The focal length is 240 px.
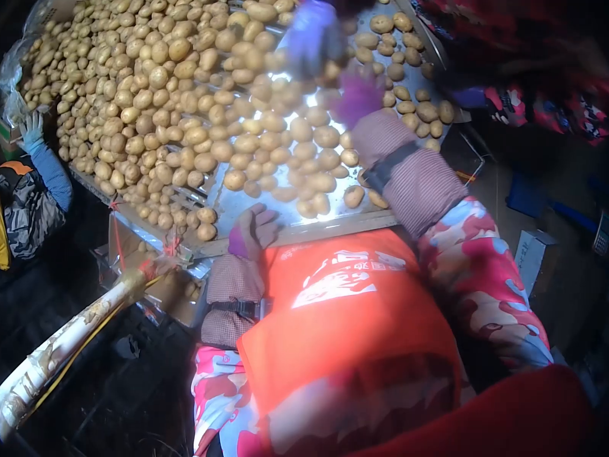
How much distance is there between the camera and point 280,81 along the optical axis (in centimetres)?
41.0

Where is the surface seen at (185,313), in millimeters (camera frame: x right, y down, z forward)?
(-425, 308, 729)

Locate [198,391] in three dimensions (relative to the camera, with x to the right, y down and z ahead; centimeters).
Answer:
(-16.2, 25.5, 27.4)

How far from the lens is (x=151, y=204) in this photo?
0.526 metres

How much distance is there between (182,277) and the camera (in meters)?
0.736

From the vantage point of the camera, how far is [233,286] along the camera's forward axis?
1.304ft

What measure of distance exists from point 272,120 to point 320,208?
0.216m

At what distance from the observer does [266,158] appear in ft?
1.580

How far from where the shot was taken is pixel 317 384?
0.435 ft

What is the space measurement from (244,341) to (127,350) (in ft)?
8.339

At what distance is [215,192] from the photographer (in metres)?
0.534

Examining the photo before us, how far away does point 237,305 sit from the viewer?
39.3cm

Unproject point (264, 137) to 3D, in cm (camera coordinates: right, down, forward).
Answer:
(-8.1, -18.9, 45.9)

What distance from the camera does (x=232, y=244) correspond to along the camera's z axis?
45.8 cm
